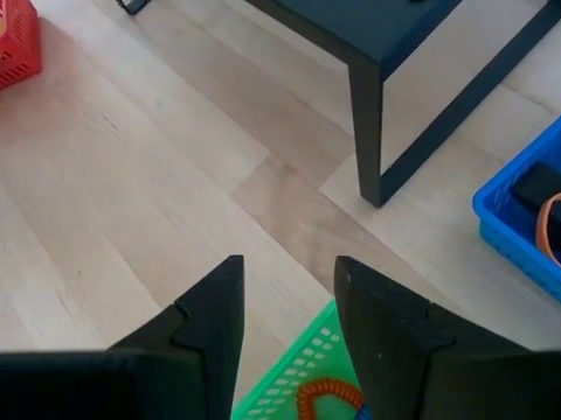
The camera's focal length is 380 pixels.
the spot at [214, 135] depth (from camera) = 12.1 inches
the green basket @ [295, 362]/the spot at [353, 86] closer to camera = the spot at [353, 86]
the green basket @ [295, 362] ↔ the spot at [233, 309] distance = 5.3 inches
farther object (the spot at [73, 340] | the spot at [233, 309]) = the spot at [73, 340]
